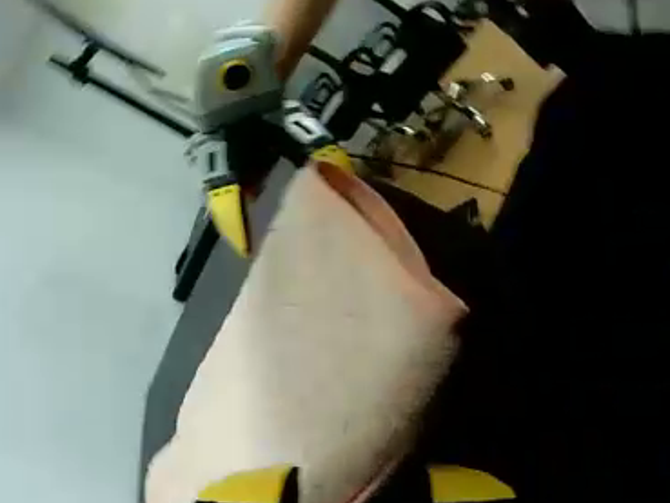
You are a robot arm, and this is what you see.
Tell me whether pixel (460,69) is closer to the camera than pixel (382,133). Reply YES or NO.

YES

Give the depth of pixel (220,487) relative to the camera. Use m.

0.09 meters

Estimate the real-world distance between pixel (227,22) and pixel (124,353). Use m.

2.25 meters

Pixel (227,22) and pixel (149,296): which one is nearer to the camera?

pixel (149,296)

What depth would a depth sensor at the camera report for pixel (124,353) (m)?

0.93 meters

Give me the range from the camera to pixel (476,193). Use m.

1.40 meters

